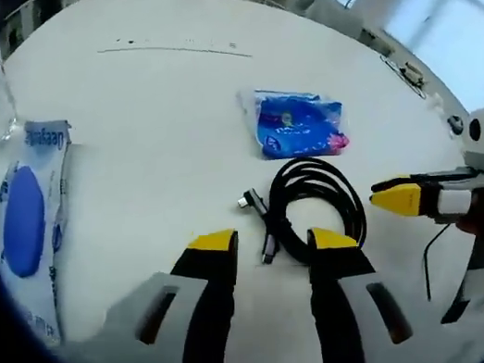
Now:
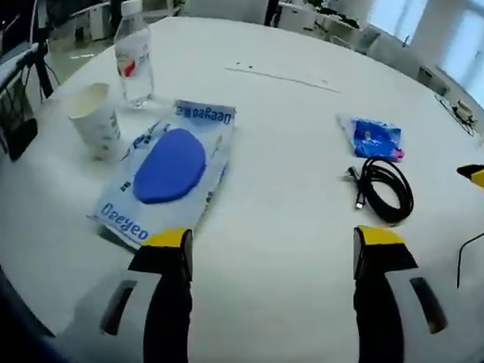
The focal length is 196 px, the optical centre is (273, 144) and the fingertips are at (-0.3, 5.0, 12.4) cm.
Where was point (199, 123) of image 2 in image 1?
[40, 153]
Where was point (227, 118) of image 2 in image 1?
[60, 140]
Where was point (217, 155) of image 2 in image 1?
[50, 203]
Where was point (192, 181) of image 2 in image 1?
[34, 249]
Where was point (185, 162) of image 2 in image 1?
[26, 221]
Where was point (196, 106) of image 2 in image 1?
[36, 128]
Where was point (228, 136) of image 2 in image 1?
[59, 169]
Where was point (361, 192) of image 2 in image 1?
[270, 233]
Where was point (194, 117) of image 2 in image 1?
[35, 144]
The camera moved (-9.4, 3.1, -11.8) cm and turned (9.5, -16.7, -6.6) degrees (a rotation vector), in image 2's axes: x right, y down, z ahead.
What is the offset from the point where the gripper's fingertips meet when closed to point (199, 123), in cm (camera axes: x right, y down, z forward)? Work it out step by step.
Same point in image 1: (40, 153)
Lens distortion: too large to triangulate
Depth ≈ 26.2 cm
Right of the camera ≈ -10.4 cm
Down from the camera ≈ -2.9 cm
Offset = (right, down, depth) - fingertips = (-10.4, -2.9, 26.2) - (-0.3, 5.0, 12.4) = (-10.1, -7.9, 13.8) cm
Would the fingertips close on that exact spot? no
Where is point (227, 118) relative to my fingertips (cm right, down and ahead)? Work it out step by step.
Same point in image 1: (60, 140)
Lens distortion: too large to triangulate
Depth ≈ 26.7 cm
Right of the camera = (x - centre x) * depth / focal length = (227 - 273) * 26.7 / 196 = -6.3 cm
Down from the camera = (y - centre y) * depth / focal length = (118 - 144) * 26.7 / 196 = -3.5 cm
Offset = (right, down, depth) - fingertips = (-6.3, -3.5, 26.7) - (-0.3, 5.0, 12.4) = (-6.0, -8.5, 14.3) cm
Would the fingertips close on that exact spot? no
